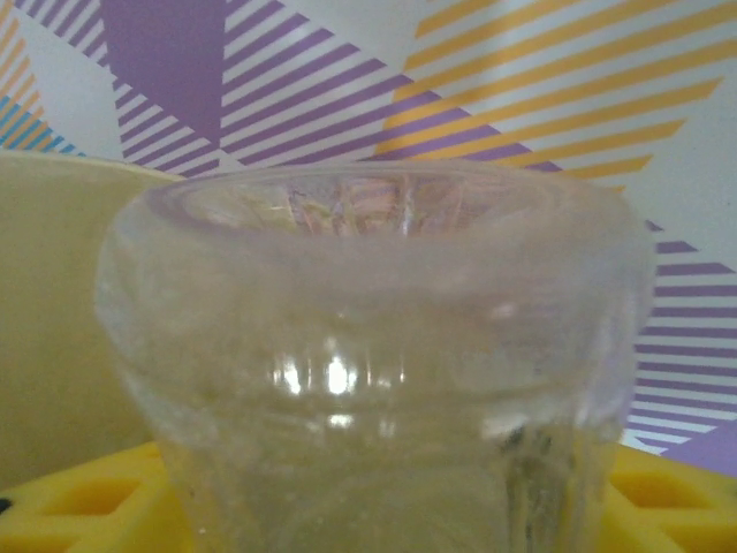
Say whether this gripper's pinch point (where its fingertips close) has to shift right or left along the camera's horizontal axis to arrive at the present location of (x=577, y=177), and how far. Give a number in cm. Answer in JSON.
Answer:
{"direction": "right", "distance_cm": 7.3}

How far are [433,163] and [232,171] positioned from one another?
0.124 m

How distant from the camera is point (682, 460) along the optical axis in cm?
19.6

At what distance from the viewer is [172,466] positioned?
0.240ft

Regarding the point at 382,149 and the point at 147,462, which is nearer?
the point at 147,462

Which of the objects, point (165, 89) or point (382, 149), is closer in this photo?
point (382, 149)

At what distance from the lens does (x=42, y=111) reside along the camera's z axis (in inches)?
13.19

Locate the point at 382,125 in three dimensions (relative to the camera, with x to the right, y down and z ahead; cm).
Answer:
(0.8, -6.3, 18.5)

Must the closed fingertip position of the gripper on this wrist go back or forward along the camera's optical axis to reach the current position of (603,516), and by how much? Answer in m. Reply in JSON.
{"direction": "back", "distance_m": 0.032}

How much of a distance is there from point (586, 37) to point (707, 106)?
0.039 meters

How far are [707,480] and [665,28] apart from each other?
117 mm

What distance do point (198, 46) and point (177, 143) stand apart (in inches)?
2.62

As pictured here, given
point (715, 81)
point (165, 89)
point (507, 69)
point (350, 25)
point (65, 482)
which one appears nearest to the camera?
point (65, 482)

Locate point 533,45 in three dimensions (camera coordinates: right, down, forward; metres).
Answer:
(0.053, -0.073, 0.141)

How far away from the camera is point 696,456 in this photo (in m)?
0.192

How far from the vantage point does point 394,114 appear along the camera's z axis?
18.0 cm

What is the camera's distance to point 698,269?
0.494ft

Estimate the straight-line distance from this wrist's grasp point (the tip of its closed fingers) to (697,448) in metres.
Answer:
0.172

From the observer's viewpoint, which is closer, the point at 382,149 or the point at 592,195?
the point at 592,195

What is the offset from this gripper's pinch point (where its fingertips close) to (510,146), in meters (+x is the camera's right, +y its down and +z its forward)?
(0.052, -0.082, 0.069)

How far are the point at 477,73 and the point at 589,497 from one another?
13.6 centimetres

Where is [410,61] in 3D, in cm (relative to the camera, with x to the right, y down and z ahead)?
(1.7, -7.9, 16.4)

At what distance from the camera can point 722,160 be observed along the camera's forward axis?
0.131m

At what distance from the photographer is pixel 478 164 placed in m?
0.172

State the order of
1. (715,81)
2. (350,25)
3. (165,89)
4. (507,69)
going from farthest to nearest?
(165,89)
(350,25)
(507,69)
(715,81)

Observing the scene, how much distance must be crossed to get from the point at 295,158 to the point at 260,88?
0.035m

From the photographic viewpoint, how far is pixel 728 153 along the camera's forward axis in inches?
5.09
